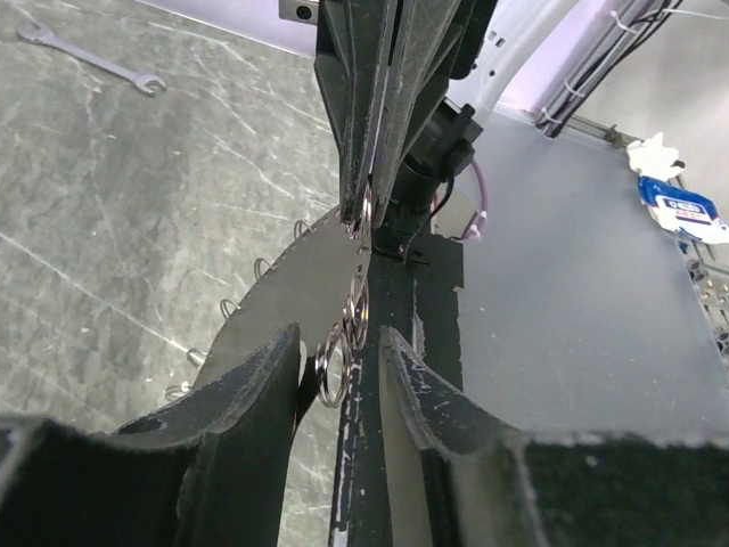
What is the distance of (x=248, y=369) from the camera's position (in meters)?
0.105

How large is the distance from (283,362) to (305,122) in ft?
1.849

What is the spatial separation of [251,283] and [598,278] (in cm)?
45.3

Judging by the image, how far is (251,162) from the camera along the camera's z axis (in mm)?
563

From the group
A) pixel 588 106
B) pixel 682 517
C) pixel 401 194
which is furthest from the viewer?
pixel 588 106

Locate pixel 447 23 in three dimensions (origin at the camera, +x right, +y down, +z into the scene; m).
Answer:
(0.023, -0.069, 0.136)

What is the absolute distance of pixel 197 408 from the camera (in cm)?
8.4

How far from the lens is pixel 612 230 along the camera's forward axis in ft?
2.371

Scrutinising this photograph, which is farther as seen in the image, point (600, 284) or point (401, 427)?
point (600, 284)

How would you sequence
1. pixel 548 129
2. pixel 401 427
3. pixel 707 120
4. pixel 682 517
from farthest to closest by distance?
pixel 707 120, pixel 548 129, pixel 401 427, pixel 682 517

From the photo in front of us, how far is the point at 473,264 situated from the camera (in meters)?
0.585

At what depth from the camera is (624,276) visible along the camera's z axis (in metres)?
0.674

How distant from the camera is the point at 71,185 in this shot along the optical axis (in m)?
0.469

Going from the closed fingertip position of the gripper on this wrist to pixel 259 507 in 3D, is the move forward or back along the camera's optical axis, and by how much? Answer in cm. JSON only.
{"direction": "back", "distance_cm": 6.0}

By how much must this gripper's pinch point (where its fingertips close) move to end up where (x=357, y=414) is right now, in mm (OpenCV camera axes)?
(1, 107, 288)

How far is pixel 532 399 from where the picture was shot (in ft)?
1.660

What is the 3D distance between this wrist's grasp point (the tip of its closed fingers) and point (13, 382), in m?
0.337

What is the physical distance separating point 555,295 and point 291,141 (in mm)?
375

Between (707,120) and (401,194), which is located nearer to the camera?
(401,194)

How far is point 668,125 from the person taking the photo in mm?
1039

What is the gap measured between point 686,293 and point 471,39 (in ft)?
2.216

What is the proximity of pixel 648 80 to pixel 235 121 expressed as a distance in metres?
0.819

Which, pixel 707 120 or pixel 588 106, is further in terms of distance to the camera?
pixel 707 120

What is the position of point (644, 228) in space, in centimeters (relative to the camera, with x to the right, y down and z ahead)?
(42.8, -6.9, 75.4)

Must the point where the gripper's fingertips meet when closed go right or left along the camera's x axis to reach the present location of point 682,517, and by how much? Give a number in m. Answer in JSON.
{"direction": "right", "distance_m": 0.028}

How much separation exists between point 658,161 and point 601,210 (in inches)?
7.66

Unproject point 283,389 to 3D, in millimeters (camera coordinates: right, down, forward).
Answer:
(-19, 27, 114)
